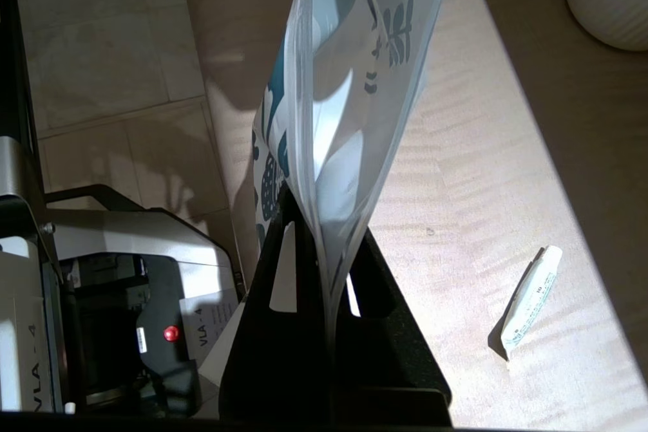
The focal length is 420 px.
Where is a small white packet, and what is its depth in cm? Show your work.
Pixel: (534, 288)
Edge pixels: (505, 350), (554, 247)
Size in pixels = √((554 − 505)² + (350 − 247)²) = 114 px
Actual size ≈ 7.0 cm
Depth = focal length × actual size ÷ size in pixels = 420 × 7.0 ÷ 114 = 25.8 cm
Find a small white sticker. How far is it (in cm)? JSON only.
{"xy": [139, 331], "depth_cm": 71.1}
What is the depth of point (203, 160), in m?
1.086
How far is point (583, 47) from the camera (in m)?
0.298
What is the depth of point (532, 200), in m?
0.262
